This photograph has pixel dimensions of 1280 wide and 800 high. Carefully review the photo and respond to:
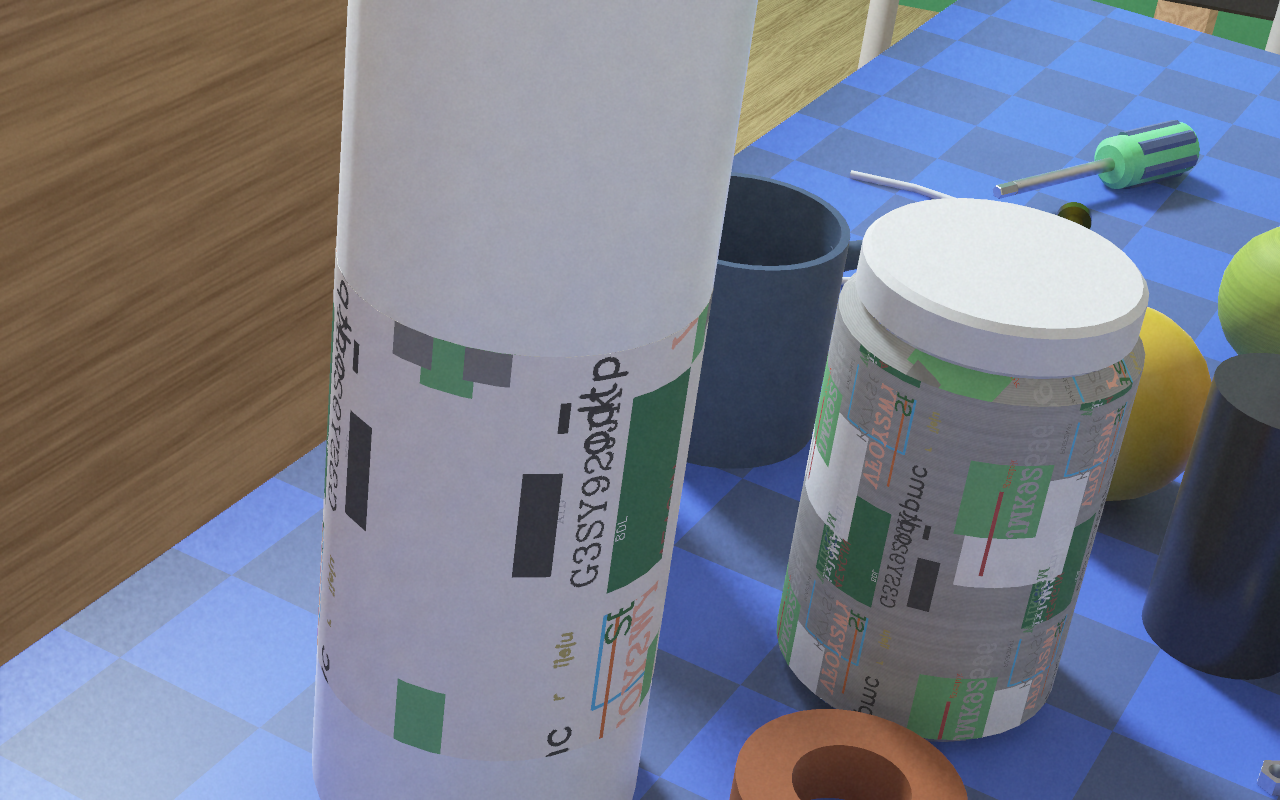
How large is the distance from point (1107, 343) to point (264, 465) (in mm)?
753

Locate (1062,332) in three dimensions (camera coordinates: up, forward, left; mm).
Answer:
(17, 525, -107)

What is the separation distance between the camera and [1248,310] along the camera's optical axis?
78.3 cm

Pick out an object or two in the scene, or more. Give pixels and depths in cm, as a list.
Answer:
- jar (960, 464): 54.0 cm

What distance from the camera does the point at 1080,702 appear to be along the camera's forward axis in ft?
2.032

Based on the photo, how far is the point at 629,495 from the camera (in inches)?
18.87

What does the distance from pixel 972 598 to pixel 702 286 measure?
145 mm

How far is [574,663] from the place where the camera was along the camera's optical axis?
498 millimetres

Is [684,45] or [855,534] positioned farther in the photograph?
[855,534]

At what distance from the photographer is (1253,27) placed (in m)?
3.735

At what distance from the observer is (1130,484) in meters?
0.688

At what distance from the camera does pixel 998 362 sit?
52.7 centimetres

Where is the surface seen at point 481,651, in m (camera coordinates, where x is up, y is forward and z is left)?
(-0.059, 0.489, 0.037)

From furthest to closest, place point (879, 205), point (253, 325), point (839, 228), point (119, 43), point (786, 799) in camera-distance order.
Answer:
point (253, 325)
point (119, 43)
point (879, 205)
point (839, 228)
point (786, 799)

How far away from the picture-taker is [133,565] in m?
1.120

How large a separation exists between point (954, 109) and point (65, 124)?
417 mm

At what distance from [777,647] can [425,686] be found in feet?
0.516

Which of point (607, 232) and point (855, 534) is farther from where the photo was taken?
point (855, 534)
